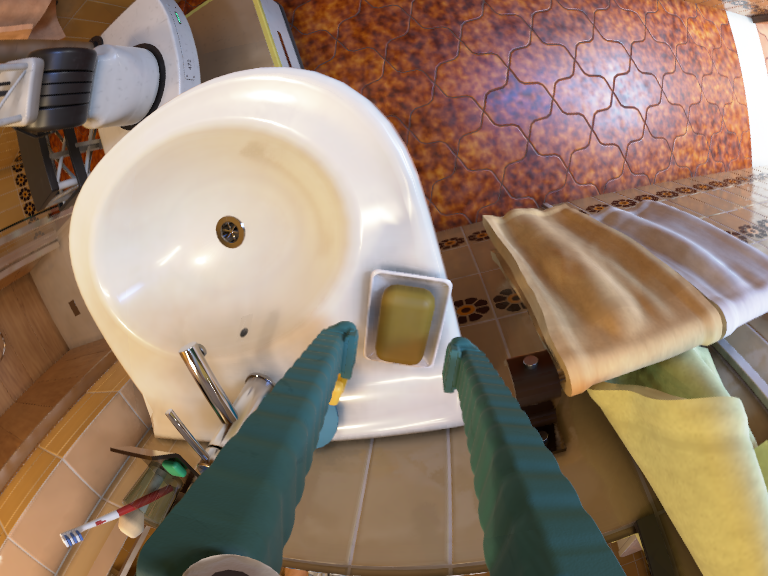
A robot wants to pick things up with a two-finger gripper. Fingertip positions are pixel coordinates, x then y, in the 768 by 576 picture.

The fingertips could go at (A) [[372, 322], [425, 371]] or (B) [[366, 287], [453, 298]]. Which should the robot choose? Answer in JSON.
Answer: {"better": "B", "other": "slips"}

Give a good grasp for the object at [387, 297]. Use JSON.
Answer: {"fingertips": [[363, 313], [446, 326]]}

